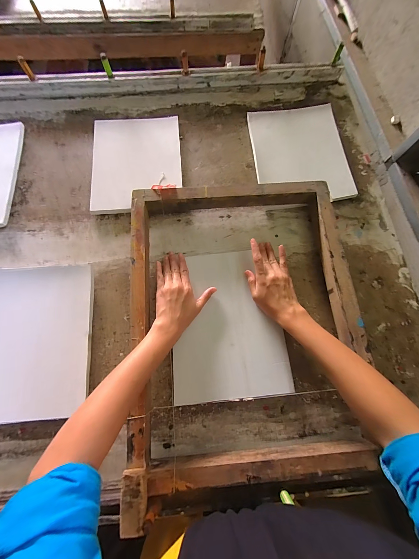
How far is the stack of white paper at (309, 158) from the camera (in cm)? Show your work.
Opposite edges: (248, 112), (357, 195)
Actual size: about 32.1 cm
Size in pixels = sqrt((357 - 248)^2 + (195 - 112)^2) = 137 px
Focal length: about 230 px
Depth = focal length * actual size / size in pixels = 230 * 32.1 / 137 = 53.9 cm
